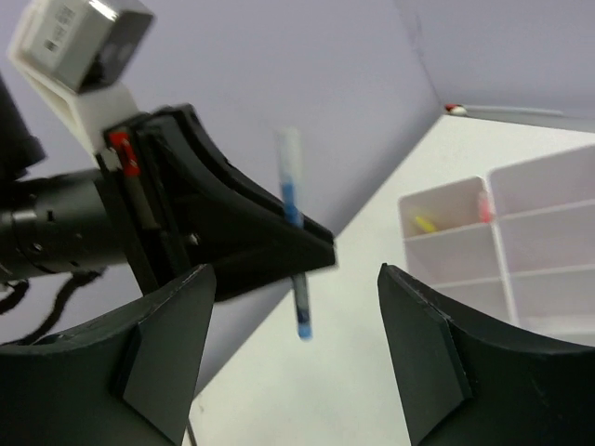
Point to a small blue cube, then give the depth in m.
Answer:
I can't see the small blue cube here.
Find which of the surface at x=427, y=328 and the surface at x=354, y=28 lies farther from the camera. Reply in plain English.
Answer:
In this photo, of the surface at x=427, y=328 and the surface at x=354, y=28, the more distant one is the surface at x=354, y=28.
Where in the image do you see a pen, and how far from the camera (in m)?
Answer:
x=289, y=197, 0.20 m
Does the surface at x=406, y=99 lie beyond 0.5 m of the camera?
Answer:
yep
